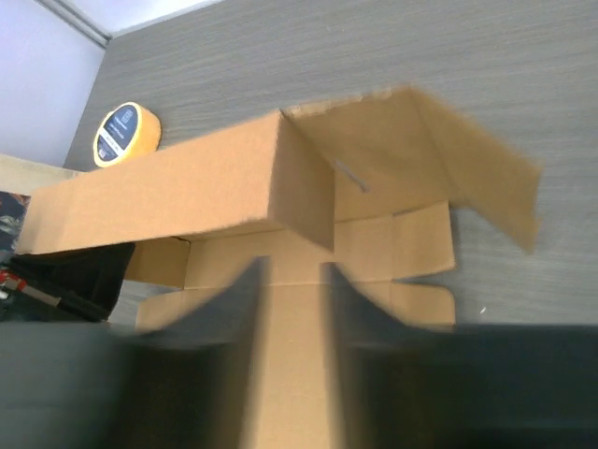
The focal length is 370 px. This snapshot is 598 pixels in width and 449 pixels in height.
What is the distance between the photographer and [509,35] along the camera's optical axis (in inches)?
12.63

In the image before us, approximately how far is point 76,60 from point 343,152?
772mm

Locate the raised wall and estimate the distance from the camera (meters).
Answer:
[177, 187], 0.205 meters

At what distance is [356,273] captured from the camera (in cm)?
33.2

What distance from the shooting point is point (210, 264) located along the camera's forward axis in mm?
426

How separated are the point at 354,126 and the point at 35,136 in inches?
29.41

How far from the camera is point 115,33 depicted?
2.417 feet

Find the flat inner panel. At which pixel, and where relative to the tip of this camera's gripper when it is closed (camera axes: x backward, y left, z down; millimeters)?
(291, 374), offset (-188, 6, 121)

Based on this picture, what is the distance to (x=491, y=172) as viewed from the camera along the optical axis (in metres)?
0.209

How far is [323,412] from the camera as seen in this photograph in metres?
0.313

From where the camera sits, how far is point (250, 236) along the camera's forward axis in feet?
1.336

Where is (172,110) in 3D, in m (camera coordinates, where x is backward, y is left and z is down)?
(-0.550, 0.193, -0.171)

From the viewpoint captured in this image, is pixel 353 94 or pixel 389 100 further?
pixel 353 94

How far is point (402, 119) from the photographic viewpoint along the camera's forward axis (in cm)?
17.8

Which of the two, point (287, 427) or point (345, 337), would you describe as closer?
point (345, 337)

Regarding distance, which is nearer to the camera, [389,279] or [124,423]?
[124,423]

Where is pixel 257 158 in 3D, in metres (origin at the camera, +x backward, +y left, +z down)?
(-0.180, 0.021, -0.032)

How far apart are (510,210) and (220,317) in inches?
8.92

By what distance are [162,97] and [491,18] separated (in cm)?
46.3
